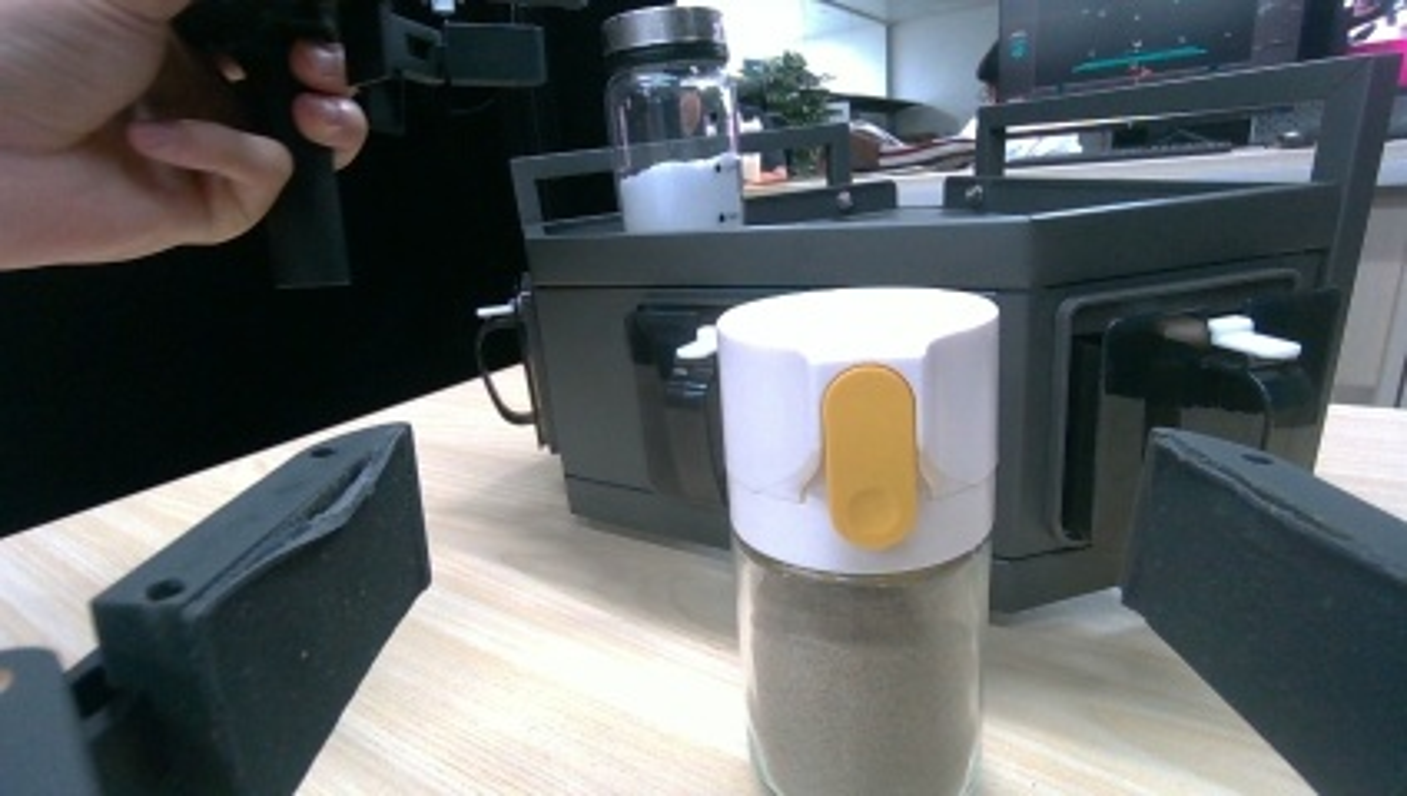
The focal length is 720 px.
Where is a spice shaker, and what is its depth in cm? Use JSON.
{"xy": [861, 532], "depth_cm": 12.5}
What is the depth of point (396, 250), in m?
1.447
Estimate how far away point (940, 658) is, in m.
0.151
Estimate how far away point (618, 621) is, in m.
0.268
